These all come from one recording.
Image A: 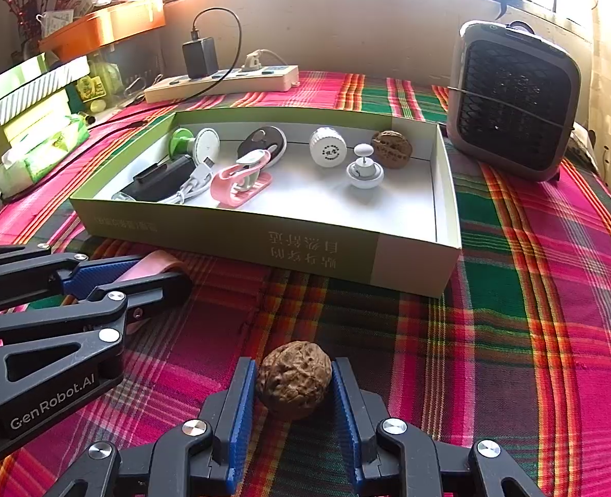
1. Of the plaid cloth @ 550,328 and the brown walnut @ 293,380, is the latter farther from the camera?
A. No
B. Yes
A.
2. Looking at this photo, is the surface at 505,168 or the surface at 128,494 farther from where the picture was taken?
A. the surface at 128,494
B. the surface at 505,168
B.
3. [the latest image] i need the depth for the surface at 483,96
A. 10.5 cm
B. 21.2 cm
B.
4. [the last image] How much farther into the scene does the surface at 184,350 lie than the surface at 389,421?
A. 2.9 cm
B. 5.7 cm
B.
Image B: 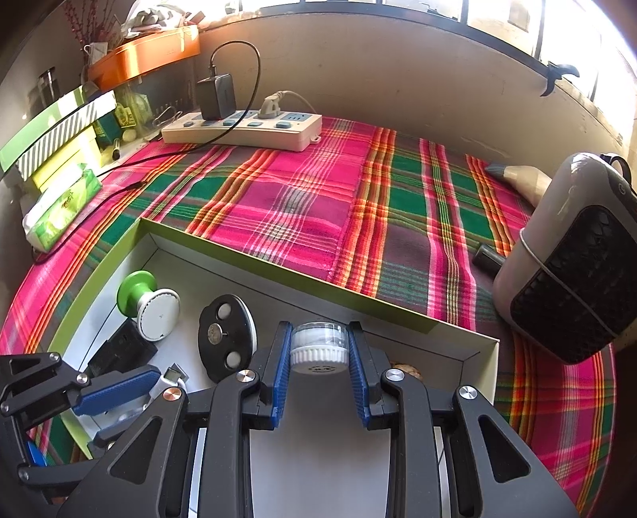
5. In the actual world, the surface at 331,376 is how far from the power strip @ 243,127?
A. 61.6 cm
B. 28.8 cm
B.
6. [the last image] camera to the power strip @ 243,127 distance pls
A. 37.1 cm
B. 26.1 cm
B.
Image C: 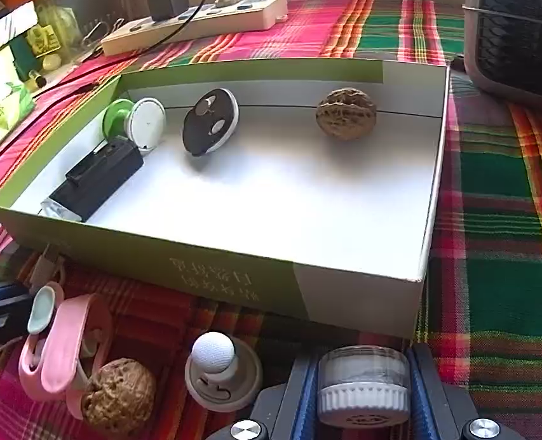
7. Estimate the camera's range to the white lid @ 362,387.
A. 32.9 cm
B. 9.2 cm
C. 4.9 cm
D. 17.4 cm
B.
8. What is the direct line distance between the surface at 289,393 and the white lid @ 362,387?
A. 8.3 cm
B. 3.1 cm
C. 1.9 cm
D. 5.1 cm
C.
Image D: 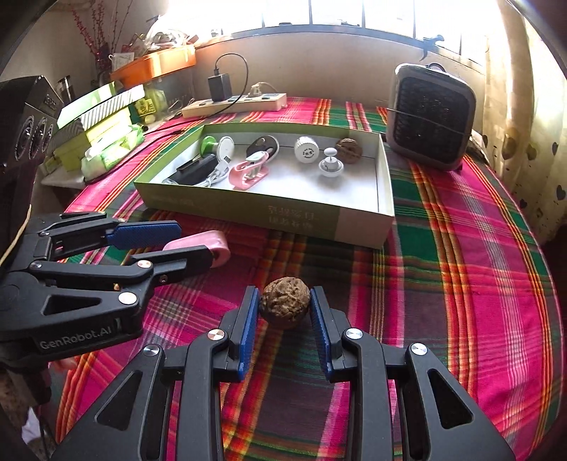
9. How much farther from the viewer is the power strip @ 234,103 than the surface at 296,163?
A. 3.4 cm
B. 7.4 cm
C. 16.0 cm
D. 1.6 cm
C.
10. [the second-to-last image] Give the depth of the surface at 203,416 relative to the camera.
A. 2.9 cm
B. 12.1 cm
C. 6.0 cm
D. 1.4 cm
B.
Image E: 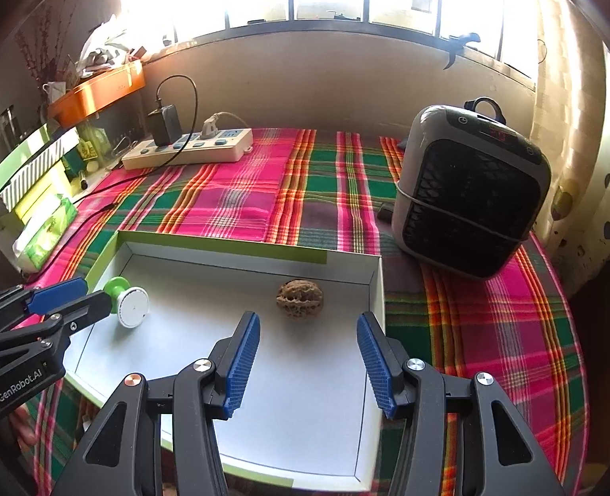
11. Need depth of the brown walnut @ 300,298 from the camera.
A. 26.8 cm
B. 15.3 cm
B.
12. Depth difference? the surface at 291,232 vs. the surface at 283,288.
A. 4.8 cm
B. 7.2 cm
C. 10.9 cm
B.
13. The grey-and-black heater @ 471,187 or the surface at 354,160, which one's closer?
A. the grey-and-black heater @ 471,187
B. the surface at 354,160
A.
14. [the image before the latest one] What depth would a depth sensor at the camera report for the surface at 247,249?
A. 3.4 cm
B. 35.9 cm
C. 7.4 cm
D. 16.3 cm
D.
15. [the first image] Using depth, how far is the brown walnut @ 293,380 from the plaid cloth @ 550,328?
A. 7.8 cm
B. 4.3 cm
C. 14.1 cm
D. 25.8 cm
C.
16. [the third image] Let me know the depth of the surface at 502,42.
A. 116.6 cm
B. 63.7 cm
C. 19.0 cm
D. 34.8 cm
C.
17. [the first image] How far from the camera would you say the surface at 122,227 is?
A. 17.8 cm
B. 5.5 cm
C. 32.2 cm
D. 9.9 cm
A.
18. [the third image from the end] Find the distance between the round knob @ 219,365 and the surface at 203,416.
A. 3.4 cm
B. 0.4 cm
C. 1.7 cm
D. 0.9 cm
A.
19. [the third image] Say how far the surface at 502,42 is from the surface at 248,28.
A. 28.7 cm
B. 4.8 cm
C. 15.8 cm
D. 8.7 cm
A.
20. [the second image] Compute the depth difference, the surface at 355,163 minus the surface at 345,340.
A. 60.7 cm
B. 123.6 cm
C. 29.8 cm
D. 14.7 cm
D.
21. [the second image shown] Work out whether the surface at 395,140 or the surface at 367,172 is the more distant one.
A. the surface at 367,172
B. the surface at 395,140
B.
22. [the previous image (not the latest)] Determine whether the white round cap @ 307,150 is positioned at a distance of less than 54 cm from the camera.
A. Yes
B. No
A.
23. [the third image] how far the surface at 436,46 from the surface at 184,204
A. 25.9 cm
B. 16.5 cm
A.
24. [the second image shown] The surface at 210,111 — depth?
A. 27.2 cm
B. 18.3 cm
A.
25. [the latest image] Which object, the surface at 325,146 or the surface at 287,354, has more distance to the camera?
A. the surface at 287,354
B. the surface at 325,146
B.
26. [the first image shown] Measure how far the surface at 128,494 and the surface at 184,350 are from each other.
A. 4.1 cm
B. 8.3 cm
B.
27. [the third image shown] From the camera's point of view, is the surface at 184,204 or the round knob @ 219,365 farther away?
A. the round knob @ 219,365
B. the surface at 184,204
B.
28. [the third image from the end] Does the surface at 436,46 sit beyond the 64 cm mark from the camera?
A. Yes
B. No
B.
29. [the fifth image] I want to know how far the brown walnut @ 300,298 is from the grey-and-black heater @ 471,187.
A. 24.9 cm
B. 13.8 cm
B.
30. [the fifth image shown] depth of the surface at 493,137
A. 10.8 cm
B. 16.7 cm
A.
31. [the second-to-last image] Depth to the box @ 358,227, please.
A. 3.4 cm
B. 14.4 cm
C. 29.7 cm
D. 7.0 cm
B.
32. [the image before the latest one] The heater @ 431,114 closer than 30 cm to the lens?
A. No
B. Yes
B.
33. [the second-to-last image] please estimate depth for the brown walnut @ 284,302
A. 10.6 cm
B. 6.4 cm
A.
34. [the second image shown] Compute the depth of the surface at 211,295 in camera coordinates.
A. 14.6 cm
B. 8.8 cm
A.
